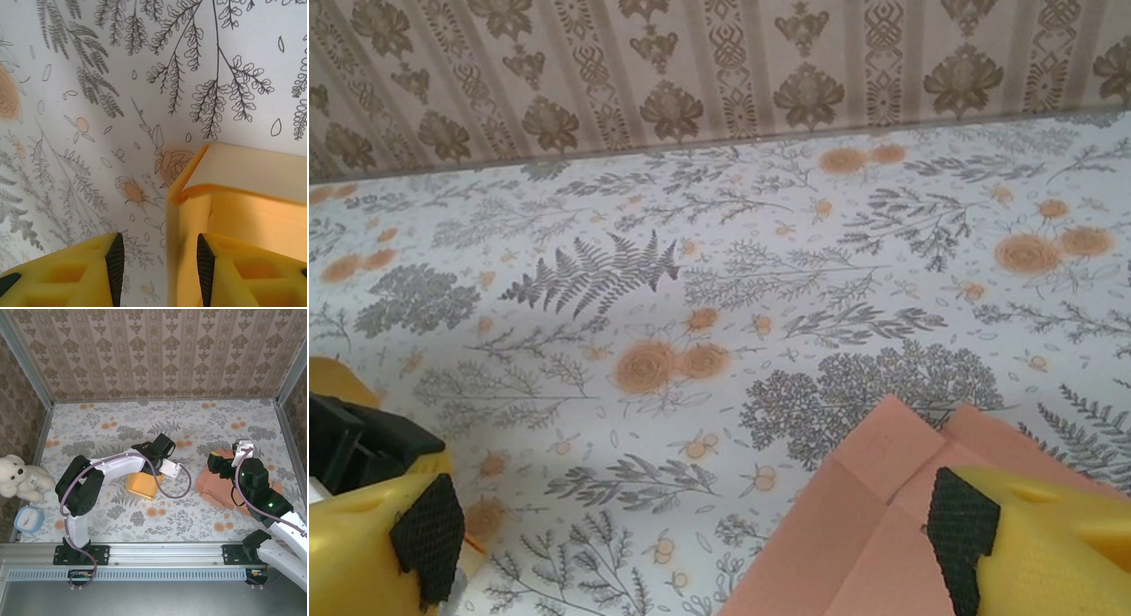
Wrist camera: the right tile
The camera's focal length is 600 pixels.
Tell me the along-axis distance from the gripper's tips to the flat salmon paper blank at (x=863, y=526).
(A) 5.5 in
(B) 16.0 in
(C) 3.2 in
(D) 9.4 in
(A) 5.5 in
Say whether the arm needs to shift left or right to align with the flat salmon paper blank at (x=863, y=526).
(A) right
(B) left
(A) right
